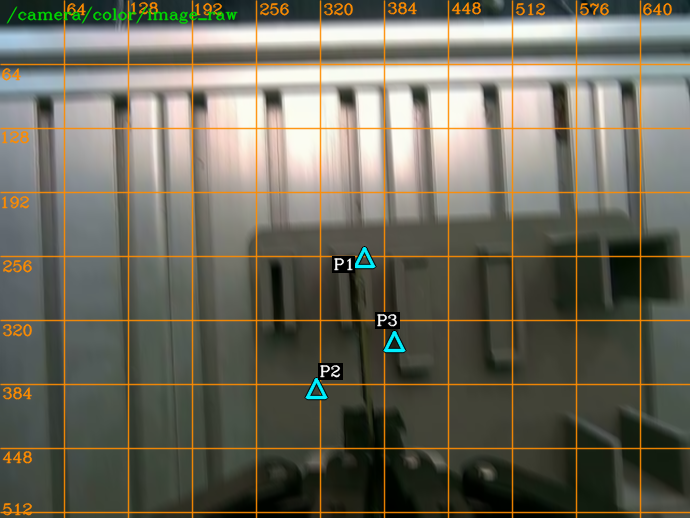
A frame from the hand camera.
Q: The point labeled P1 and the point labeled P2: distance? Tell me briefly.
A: Estimated: 7.2 cm.
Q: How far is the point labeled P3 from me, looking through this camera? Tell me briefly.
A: 22.0 cm, roughly.
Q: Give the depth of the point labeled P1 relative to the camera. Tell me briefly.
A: Approximately 20.7 cm.
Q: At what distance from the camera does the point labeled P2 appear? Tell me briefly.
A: Maybe 22.0 cm.
